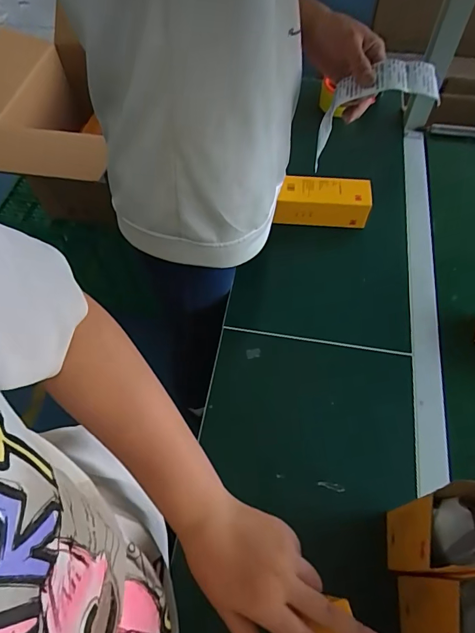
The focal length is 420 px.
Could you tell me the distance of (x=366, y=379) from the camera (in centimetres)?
62.9

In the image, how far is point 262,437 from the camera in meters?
0.60

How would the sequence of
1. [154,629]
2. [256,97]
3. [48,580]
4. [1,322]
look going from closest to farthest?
[48,580] < [1,322] < [154,629] < [256,97]

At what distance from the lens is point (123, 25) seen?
0.43 metres

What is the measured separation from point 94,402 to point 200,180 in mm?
272

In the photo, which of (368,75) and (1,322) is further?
(368,75)

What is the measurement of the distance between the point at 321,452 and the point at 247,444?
0.335 ft

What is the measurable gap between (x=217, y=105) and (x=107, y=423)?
0.32 meters

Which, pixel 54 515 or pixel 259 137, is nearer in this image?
pixel 54 515

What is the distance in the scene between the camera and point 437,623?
435 mm

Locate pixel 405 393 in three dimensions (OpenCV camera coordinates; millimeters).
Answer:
(243, 112, 612)

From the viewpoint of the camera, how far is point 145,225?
1.875 ft

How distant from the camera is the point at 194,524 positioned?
1.160 feet

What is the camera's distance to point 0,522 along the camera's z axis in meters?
0.16

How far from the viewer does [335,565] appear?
0.53 meters

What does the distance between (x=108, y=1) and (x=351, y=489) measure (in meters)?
0.61

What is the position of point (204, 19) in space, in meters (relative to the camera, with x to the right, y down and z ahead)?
(-0.033, -0.294, 0.414)

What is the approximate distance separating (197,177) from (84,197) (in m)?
0.81

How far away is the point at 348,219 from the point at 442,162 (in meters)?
0.33

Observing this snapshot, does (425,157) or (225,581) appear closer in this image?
(225,581)

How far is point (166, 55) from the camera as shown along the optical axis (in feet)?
1.57

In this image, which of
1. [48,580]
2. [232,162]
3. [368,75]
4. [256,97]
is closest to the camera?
[48,580]

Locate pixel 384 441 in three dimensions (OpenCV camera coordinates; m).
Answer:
(0.202, 0.172, 0.580)
